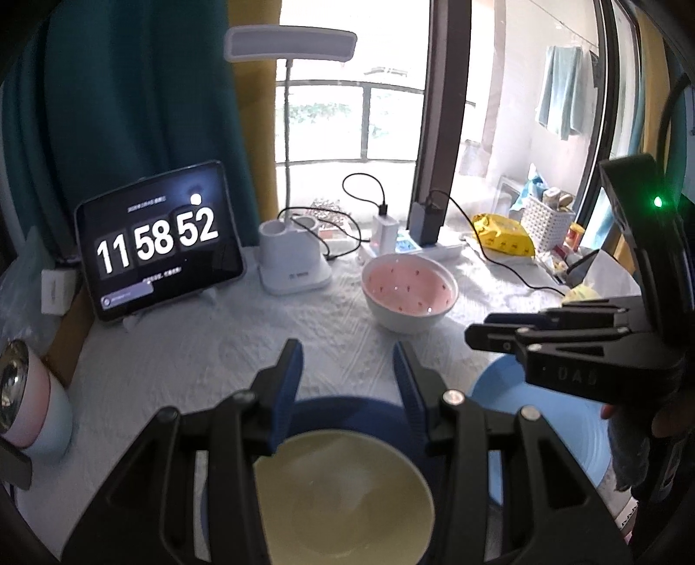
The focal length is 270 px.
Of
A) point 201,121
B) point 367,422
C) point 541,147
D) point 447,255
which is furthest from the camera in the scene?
point 541,147

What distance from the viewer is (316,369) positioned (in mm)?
275

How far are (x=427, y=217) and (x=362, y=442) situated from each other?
346 mm

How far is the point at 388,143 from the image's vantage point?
1859mm

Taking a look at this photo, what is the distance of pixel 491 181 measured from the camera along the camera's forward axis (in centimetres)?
206.0

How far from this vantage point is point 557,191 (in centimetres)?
40.2

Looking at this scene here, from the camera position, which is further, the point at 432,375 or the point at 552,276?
the point at 552,276

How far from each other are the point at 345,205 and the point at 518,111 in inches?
70.56

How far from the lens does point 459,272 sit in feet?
1.395

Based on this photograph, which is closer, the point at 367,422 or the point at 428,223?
the point at 367,422

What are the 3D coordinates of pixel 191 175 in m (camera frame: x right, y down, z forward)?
(-0.218, -0.149, 0.310)

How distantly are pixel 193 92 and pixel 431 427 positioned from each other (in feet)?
1.303

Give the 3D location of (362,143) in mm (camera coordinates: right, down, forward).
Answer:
(126, -1036, 1813)

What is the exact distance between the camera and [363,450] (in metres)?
0.151

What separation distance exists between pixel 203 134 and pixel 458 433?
40.0 centimetres

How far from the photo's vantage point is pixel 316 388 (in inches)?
10.07

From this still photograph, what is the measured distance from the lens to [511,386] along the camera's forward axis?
0.773 ft

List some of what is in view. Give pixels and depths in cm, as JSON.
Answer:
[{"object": "dark blue plate", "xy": [343, 409], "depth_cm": 16.5}, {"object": "cream yellow bowl", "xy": [343, 496], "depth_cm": 13.5}]
